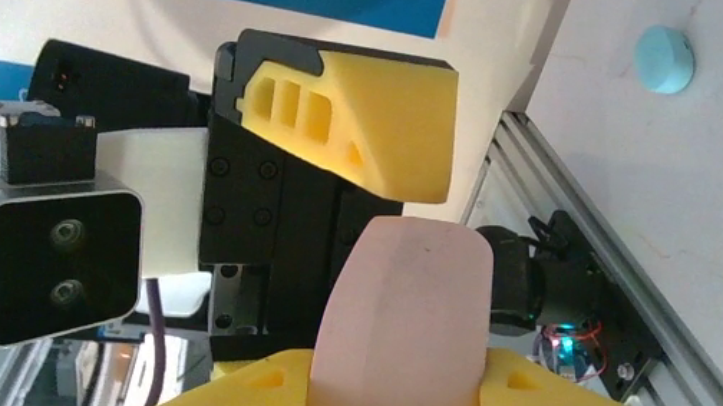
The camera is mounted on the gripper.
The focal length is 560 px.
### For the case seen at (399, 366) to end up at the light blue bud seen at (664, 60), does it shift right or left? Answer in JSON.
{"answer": "right"}

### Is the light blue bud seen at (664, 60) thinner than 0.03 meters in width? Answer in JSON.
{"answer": false}

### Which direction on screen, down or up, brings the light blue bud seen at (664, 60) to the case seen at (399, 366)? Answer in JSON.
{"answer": "down"}

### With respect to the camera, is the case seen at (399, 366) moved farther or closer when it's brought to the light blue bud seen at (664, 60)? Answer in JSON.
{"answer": "farther"}

